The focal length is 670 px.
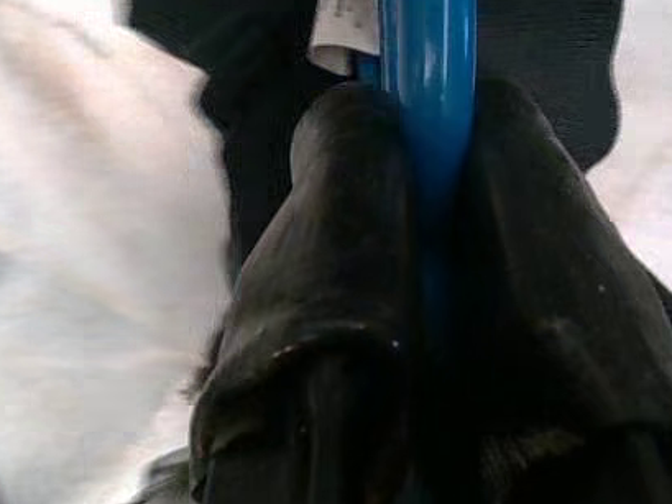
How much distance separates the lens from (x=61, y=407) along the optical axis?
623 millimetres

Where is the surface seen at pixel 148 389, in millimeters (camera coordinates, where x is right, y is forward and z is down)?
(-165, 627, 122)

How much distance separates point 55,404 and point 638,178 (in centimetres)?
60.1

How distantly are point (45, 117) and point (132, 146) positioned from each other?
0.080 metres

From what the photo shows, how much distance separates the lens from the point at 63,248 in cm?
61.8

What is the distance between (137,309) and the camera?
624 mm

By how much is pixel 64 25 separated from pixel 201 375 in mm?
341

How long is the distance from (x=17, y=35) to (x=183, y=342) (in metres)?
0.314

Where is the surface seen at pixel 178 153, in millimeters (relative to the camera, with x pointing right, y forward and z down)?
(-144, 622, -92)

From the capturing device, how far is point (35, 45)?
2.005ft

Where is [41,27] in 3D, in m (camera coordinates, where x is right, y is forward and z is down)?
(-0.265, 0.611, -0.204)

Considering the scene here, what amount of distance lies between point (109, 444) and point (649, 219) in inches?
22.35

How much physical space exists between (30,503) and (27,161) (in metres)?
0.297

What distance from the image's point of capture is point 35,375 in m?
0.621

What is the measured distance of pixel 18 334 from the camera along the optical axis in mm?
618

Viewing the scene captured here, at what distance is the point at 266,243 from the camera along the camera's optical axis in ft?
0.221

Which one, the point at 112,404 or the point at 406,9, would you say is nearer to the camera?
the point at 406,9

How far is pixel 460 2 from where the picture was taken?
7.2 centimetres

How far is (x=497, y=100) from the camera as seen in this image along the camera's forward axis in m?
0.075

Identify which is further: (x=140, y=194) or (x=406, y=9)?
(x=140, y=194)
